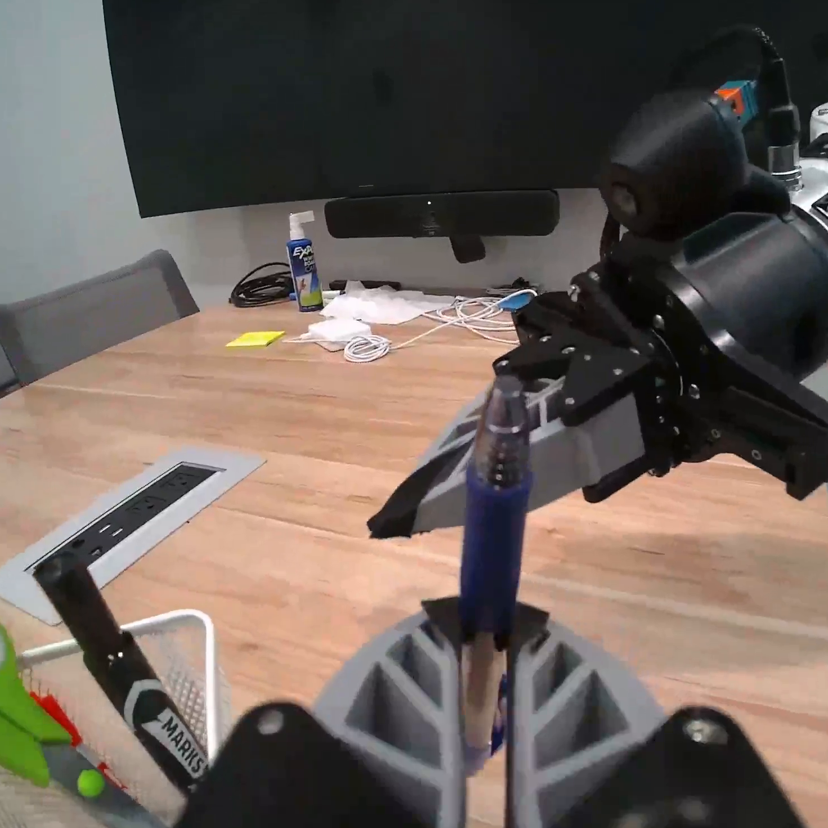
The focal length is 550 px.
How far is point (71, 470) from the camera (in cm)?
54.4
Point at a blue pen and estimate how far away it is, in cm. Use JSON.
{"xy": [500, 465], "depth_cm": 8.8}
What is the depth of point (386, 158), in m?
0.97
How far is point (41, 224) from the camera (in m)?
1.51
